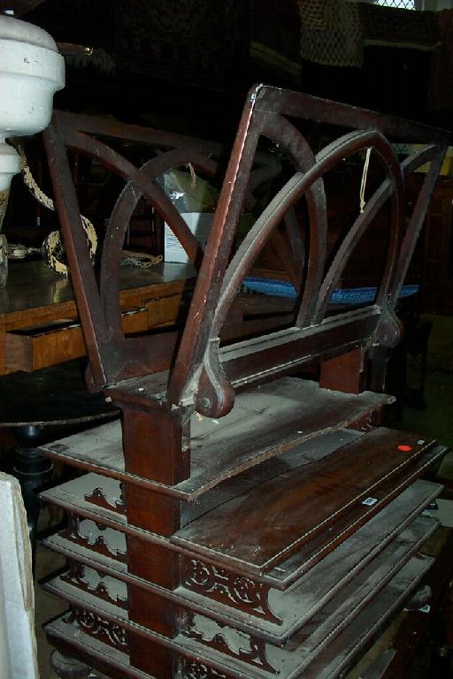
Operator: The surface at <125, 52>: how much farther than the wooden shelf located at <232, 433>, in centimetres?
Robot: about 149 cm
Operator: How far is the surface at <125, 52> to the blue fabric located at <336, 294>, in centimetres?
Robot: about 96 cm
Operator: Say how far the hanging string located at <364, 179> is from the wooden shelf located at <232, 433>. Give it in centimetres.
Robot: about 39 cm
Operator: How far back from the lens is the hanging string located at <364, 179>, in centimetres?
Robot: about 137 cm
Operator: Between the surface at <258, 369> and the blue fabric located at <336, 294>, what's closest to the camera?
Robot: the surface at <258, 369>
